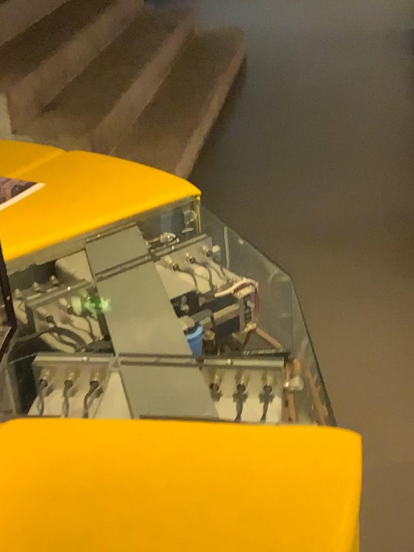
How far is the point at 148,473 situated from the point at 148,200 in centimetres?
101

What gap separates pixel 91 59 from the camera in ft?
13.2

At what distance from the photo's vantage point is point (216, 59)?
460 cm

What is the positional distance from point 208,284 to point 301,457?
662mm

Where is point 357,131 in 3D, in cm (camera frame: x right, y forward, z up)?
(68, 381, 65)

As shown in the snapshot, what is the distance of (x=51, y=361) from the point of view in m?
1.62

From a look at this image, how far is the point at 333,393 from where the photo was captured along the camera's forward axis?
2198mm

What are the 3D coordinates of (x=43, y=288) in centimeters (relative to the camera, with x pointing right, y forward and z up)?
(-35, 187, -3)

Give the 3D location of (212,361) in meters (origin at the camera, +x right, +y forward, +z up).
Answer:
(0.01, 1.55, -0.15)

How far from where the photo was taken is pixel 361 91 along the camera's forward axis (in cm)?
428

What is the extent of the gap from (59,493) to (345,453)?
1.34 ft

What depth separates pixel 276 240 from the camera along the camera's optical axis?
2.96m

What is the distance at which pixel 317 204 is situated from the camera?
319 centimetres

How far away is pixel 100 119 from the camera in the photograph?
11.6ft

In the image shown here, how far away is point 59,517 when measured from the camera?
3.83 ft
